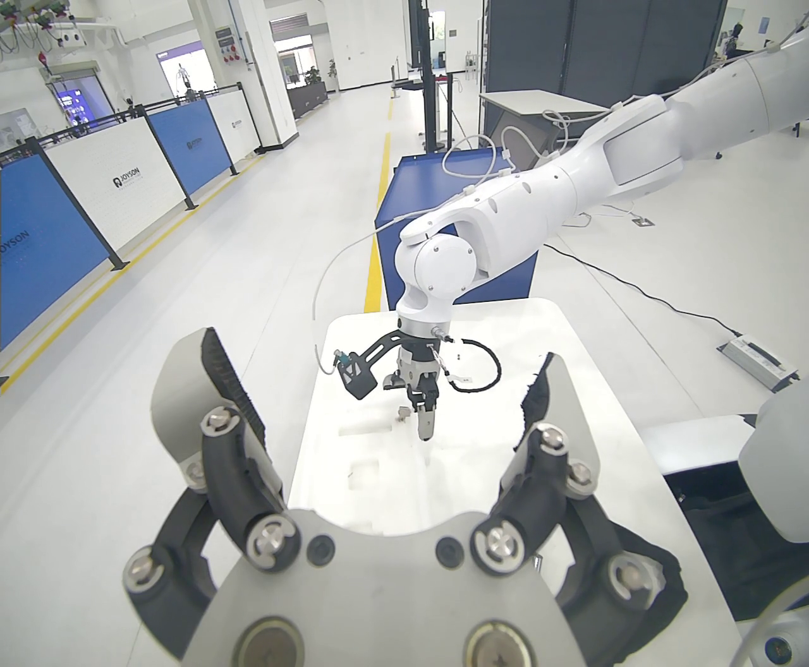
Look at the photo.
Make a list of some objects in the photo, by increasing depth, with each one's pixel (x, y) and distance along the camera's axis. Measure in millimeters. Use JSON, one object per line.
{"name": "white desk", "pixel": [361, 468], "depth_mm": 491}
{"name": "blue partition panel", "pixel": [418, 182], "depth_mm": 961}
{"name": "white desk", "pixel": [521, 103], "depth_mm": 2285}
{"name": "white partition panel", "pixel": [120, 174], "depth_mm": 2823}
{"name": "blue partition panel", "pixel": [189, 134], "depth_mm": 3751}
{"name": "white partition panel", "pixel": [230, 110], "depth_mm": 4571}

